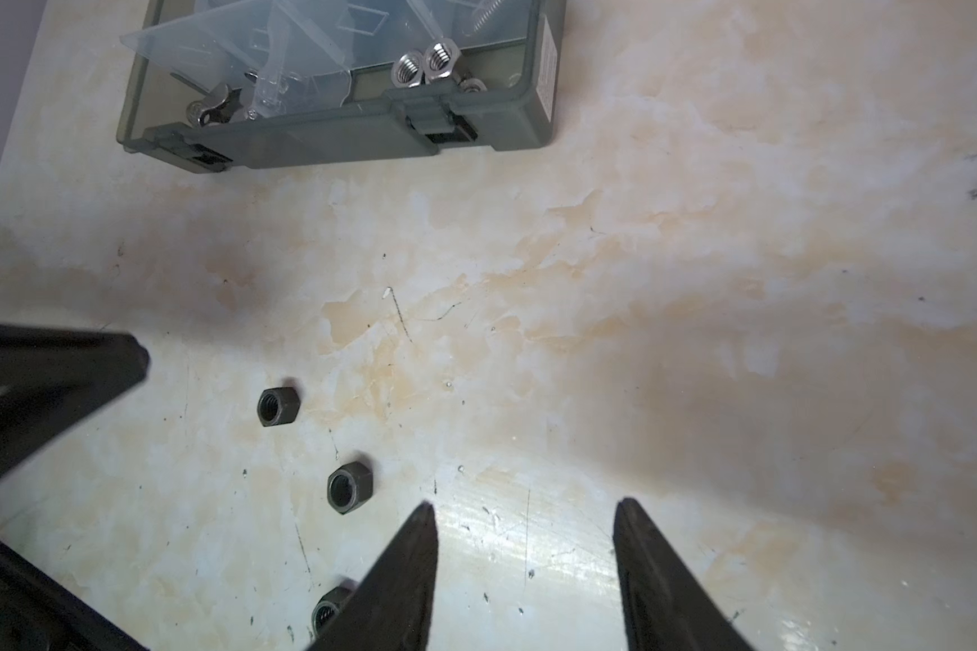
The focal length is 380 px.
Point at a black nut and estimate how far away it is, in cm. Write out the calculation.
Position in the image: (279, 400)
Edge pixels: (256, 409), (300, 403)
Apparent size = √((300 - 256)² + (409 - 403)²) = 44 px
Actual size ≈ 2.6 cm
Depth = focal length × actual size / apparent size = 380 × 2.6 / 44 = 22.5 cm
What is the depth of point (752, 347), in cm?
15.4
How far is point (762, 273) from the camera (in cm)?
15.7
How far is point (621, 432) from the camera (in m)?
0.167
